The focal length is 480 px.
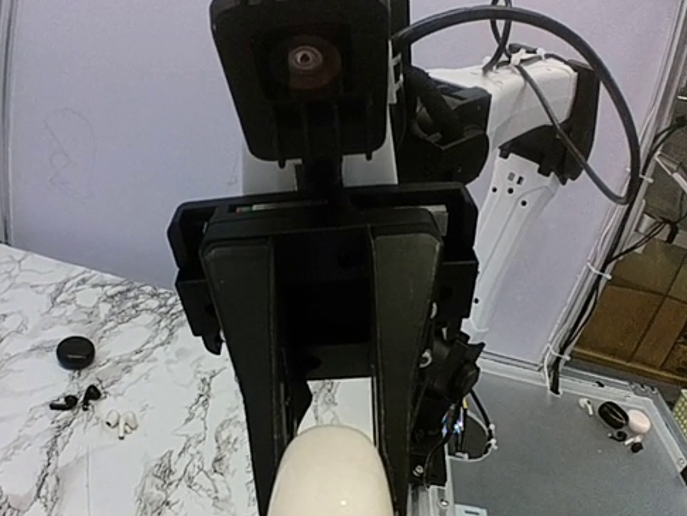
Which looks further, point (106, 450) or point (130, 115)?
point (130, 115)

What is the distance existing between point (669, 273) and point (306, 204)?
113.28 inches

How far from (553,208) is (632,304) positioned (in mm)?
2255

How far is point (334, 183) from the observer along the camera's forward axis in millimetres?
154

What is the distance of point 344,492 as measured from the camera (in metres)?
0.08

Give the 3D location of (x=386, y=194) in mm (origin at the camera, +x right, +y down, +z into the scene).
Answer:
(14, -21, 153)

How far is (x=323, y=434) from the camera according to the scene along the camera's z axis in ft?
0.31

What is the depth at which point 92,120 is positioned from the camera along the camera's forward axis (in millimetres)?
669

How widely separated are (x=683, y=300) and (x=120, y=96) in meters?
2.98

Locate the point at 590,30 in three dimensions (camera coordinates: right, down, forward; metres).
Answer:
(0.342, -0.318, 0.553)

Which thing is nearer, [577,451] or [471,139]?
[471,139]

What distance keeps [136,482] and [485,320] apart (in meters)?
0.38

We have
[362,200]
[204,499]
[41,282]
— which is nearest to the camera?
[362,200]

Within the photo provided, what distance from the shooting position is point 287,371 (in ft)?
0.45

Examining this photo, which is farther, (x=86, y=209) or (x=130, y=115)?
(x=86, y=209)

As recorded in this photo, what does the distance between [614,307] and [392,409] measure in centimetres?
280.0

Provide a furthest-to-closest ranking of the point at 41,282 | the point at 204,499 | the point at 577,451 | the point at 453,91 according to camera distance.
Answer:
the point at 41,282 → the point at 577,451 → the point at 204,499 → the point at 453,91

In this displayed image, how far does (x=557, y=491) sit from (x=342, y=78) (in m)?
0.57

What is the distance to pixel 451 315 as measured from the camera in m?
0.17

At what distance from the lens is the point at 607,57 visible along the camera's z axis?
56.4cm

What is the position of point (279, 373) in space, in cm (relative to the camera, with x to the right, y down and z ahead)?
(-1.6, 2.9, 11.7)

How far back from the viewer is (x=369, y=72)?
10.2cm

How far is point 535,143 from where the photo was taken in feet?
1.41
